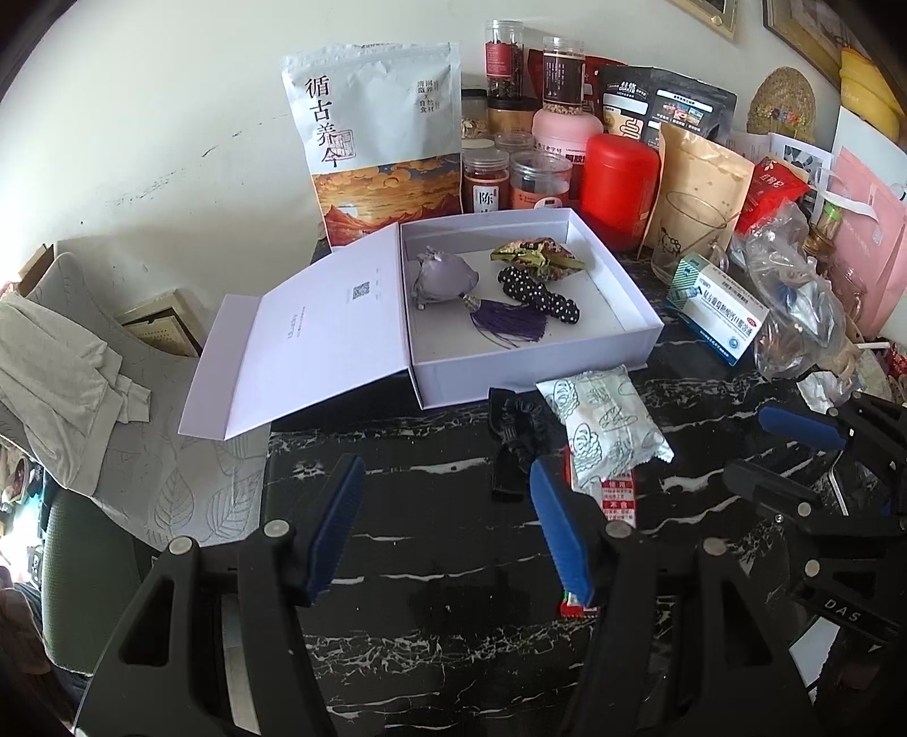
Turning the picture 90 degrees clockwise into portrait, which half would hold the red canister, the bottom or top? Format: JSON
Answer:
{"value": "bottom"}
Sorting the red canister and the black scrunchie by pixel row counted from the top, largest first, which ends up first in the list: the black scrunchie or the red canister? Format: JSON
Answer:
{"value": "the black scrunchie"}
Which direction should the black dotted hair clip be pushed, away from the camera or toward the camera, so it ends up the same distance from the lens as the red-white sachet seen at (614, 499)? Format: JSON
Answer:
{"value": "toward the camera"}
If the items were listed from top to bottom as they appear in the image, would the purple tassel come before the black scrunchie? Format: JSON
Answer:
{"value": "yes"}
